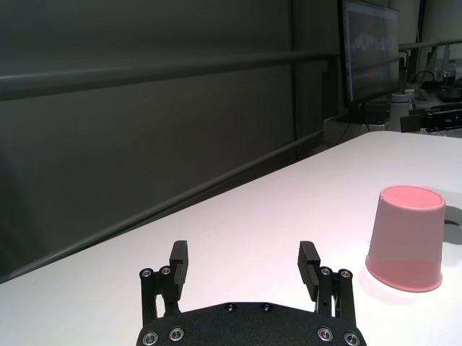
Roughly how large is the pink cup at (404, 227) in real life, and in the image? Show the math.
True size ≈ 9.9 cm
Endpoints: (402, 289), (407, 186)
Size in pixels = sqrt((407 - 402)^2 + (289 - 186)^2) = 103 px
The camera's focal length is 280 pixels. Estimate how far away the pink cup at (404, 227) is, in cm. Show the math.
Distance from the camera = focal length * true size / size in pixels = 280 * 9.9 / 103 = 26.9 cm
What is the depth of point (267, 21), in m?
1.227
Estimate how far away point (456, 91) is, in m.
1.507
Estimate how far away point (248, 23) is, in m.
1.146
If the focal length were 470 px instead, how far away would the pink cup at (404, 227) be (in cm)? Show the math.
Distance from the camera = focal length * true size / size in pixels = 470 * 9.9 / 103 = 45.2 cm
